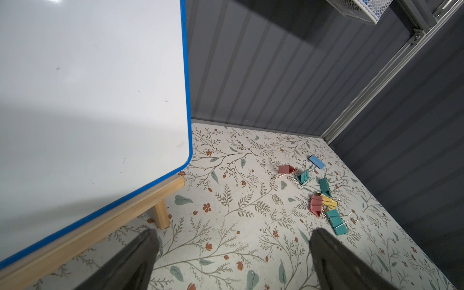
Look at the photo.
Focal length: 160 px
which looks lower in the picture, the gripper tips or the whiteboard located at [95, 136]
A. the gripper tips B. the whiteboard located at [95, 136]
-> A
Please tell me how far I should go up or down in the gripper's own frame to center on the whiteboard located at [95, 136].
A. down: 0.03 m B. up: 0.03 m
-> B
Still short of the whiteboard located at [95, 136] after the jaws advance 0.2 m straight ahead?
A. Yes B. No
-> B
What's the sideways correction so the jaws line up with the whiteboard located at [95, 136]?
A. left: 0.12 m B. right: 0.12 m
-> A
